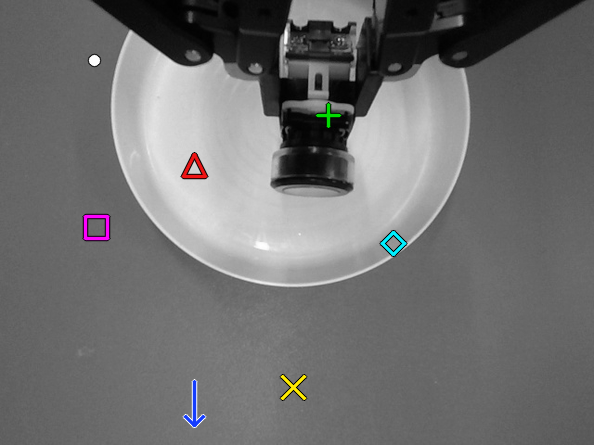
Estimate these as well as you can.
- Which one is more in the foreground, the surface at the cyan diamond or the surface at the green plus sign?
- the surface at the green plus sign
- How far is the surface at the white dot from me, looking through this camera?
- approx. 20.2cm
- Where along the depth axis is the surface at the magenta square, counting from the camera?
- approx. 19.7cm
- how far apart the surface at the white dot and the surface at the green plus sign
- approx. 15.1cm
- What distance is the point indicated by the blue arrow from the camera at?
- approx. 19.2cm
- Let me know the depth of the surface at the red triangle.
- approx. 19.6cm
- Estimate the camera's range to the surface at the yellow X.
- approx. 19.5cm
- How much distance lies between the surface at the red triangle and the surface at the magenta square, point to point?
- approx. 6.4cm
